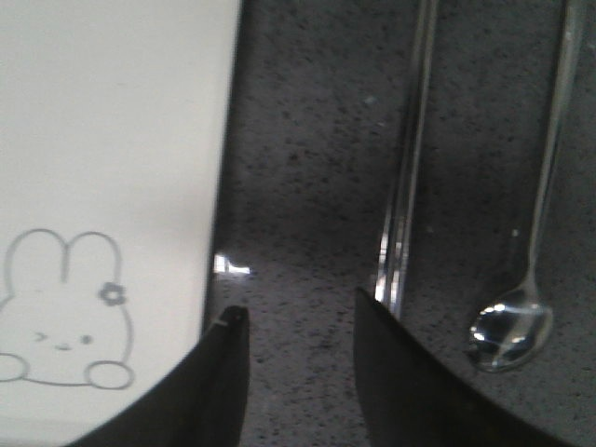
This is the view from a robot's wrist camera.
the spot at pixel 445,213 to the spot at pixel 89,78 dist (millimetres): 164
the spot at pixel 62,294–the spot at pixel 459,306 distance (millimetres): 179
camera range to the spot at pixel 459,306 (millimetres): 215
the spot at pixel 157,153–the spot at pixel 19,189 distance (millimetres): 60
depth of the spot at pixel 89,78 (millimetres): 191
